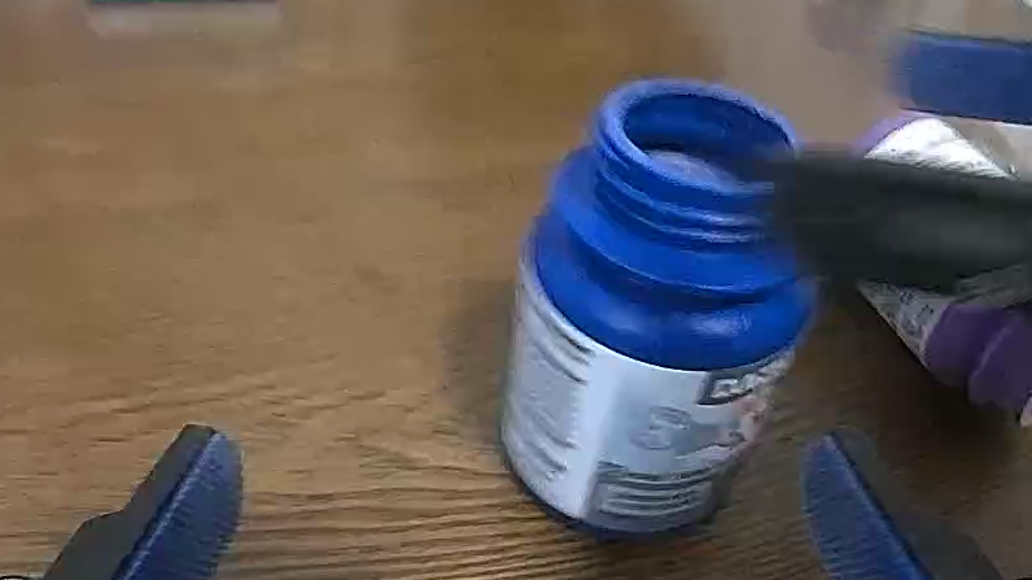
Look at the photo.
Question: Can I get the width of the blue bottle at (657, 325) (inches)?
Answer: ~2.3 inches.

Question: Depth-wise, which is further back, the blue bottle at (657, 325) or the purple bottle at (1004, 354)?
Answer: The purple bottle.

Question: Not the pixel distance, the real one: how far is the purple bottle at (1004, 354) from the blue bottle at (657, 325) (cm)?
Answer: ~11.9 centimeters.

